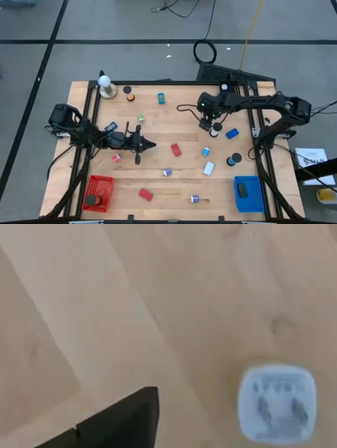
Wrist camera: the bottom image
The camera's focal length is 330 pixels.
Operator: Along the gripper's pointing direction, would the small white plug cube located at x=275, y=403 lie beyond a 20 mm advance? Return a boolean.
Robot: True
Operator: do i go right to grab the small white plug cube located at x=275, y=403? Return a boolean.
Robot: True
